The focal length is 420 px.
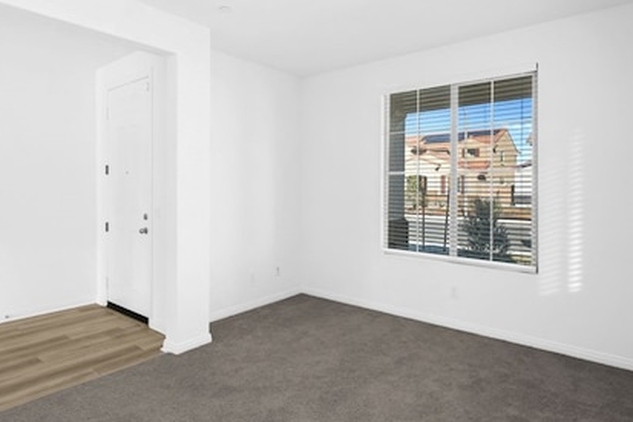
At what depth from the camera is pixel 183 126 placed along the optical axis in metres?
3.60

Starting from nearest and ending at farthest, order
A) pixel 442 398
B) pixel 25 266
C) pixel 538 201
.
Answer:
pixel 442 398
pixel 538 201
pixel 25 266

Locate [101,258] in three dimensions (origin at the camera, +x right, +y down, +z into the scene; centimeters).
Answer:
(-257, 55, 507)

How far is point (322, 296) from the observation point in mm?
5368

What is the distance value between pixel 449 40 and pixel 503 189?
1.53m

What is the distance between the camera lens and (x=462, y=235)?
430 cm

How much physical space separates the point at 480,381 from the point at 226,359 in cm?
194

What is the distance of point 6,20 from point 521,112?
4.62 m

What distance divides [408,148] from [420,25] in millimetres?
1381

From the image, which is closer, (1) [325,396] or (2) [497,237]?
(1) [325,396]

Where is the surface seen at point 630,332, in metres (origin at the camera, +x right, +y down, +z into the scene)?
(2.41, 0.91, 3.38)

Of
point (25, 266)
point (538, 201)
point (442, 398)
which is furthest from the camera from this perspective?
point (25, 266)

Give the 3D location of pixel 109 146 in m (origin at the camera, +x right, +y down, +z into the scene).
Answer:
(-2.41, -0.76, 4.82)

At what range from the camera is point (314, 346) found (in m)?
3.81

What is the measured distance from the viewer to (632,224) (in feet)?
10.9

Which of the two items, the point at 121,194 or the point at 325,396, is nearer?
the point at 325,396

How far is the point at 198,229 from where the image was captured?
12.4 ft

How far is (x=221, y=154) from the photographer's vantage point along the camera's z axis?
14.9 feet

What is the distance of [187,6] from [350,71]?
2.24 meters

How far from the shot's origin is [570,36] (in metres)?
3.48

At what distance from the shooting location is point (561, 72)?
3556 millimetres

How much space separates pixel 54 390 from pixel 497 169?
4.01 meters

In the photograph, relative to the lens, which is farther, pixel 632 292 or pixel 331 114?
pixel 331 114
